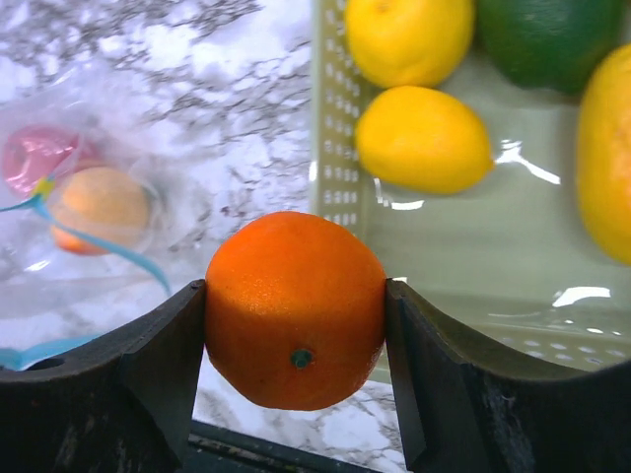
Q: In the actual world, the slotted basket at pixel [500, 255] is how far from the big yellow fruit at pixel [404, 41]? Reply in plain English.
A: The direct distance between the slotted basket at pixel [500, 255] and the big yellow fruit at pixel [404, 41] works out to 15.3 cm.
Q: How broad is the orange at pixel [297, 286]? Reply in plain English.
A: For the orange at pixel [297, 286], the width is 5.9 cm.
Q: Depth of the slotted basket from the viewer? Reply in plain English.
A: In this image, the depth of the slotted basket is roughly 26.4 cm.
Q: Which lies at a shorter distance from the camera: the big yellow fruit at pixel [404, 41] or the orange at pixel [297, 286]? Reply in plain English.
A: Of the big yellow fruit at pixel [404, 41] and the orange at pixel [297, 286], the shallower in depth is the orange.
